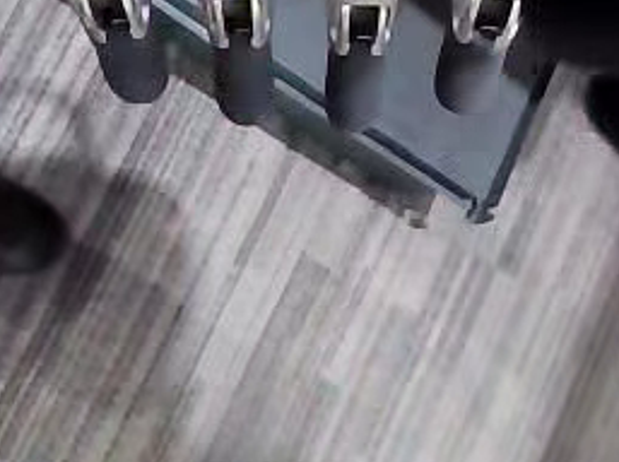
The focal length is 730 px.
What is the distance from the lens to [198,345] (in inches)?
25.43

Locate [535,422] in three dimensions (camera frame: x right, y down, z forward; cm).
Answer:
(25.0, 21.0, 78.8)

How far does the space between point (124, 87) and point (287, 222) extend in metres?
0.523

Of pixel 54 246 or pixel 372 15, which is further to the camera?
pixel 54 246

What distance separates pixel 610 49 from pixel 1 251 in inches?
21.77

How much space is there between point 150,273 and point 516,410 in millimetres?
420

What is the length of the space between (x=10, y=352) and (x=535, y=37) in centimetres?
57.9

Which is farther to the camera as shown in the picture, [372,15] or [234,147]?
[234,147]

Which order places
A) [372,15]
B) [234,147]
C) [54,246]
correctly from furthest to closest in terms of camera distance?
[234,147]
[54,246]
[372,15]

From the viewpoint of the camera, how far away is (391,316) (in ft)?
2.361

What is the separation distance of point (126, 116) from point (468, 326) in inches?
15.51

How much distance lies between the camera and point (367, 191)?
71.2cm

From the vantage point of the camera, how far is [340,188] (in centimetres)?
70.1

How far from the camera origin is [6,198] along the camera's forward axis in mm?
570

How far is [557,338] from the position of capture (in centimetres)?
80.0

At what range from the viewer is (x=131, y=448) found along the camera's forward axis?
622 mm

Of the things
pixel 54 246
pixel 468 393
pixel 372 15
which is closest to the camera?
pixel 372 15

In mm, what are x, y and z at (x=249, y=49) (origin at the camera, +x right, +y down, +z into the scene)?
(-12, -38, 159)

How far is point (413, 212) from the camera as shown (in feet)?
2.399

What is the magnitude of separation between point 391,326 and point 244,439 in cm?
18.1

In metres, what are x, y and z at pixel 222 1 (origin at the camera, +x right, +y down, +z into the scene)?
(-0.016, -0.044, 0.146)

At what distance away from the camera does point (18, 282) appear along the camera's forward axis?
23.38 inches
